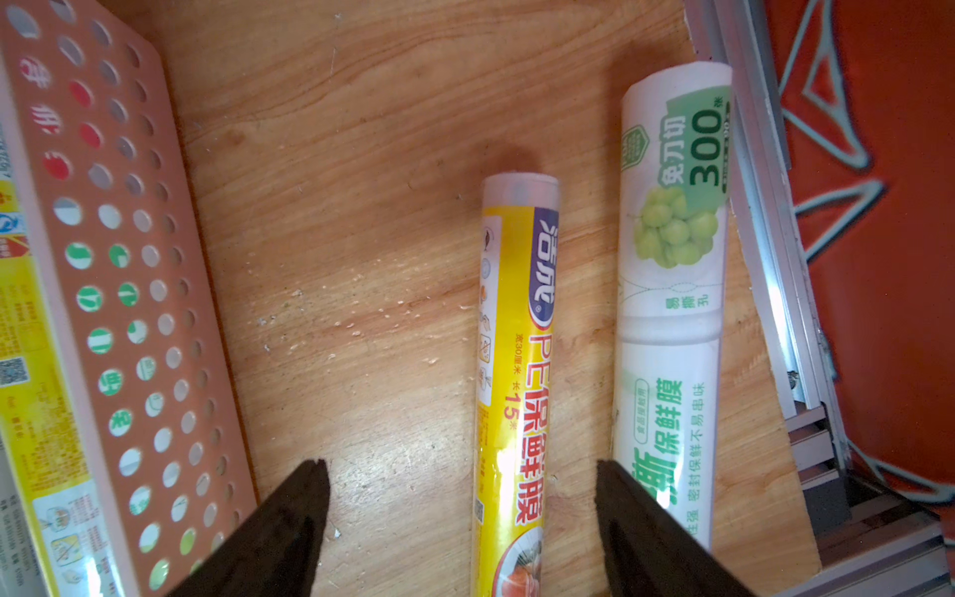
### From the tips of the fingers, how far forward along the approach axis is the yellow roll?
approx. 2.7 inches

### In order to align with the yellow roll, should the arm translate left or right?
right

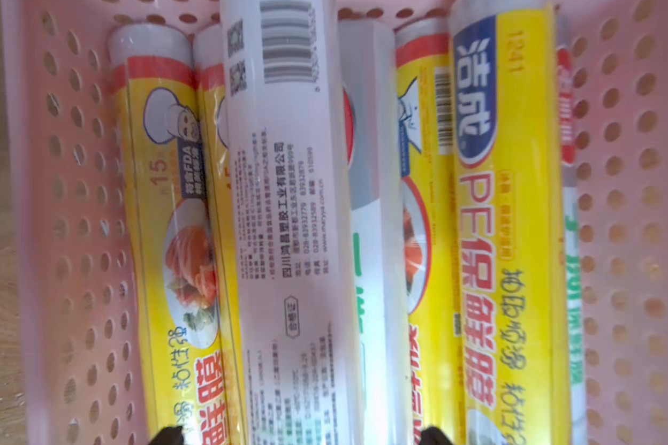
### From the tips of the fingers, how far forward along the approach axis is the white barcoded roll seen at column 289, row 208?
approx. 2.2 inches

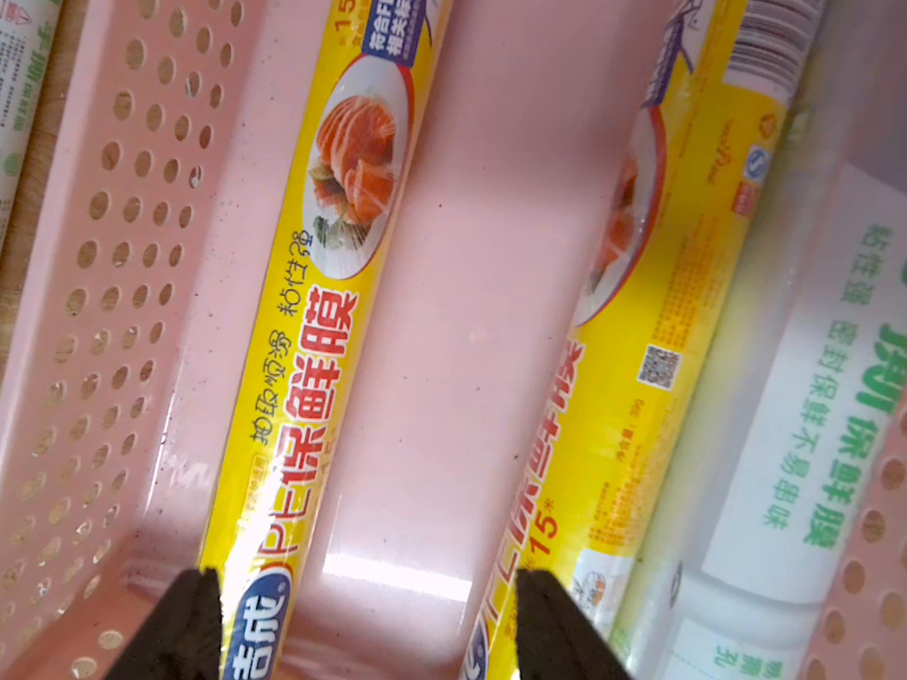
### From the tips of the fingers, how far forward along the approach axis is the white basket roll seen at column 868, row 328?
approx. 2.7 inches

